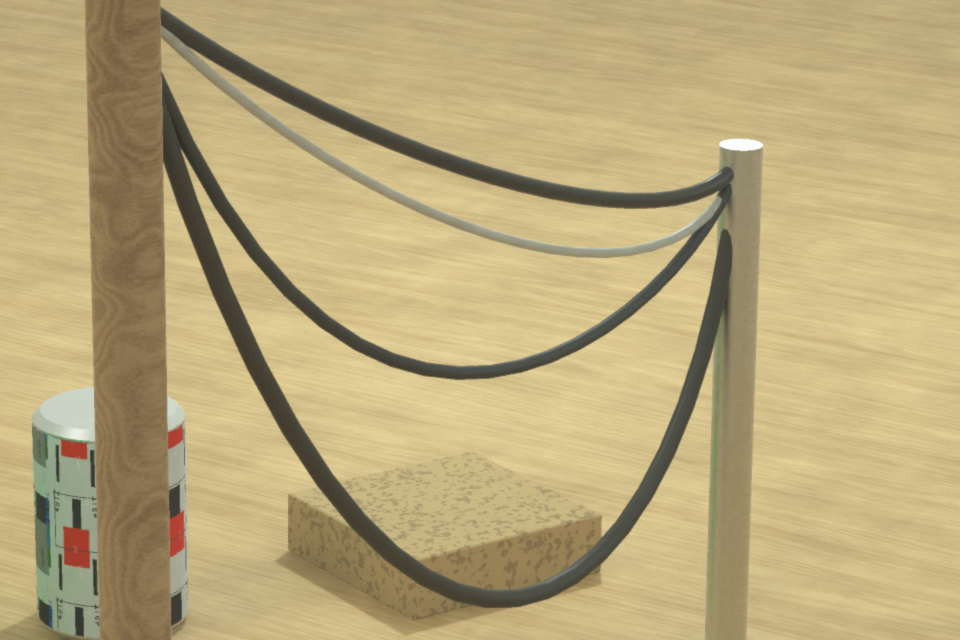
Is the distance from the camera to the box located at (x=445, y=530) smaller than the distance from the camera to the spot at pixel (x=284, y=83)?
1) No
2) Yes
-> 1
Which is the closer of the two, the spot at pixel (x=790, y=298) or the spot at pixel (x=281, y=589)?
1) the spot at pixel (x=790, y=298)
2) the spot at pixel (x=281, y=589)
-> 2
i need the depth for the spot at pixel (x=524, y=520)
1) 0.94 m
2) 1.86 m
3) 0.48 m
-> 2
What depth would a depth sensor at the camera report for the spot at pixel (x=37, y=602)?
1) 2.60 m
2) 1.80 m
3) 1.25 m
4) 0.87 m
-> 2
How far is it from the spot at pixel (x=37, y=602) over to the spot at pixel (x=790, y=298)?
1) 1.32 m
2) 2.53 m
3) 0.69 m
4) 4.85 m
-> 3
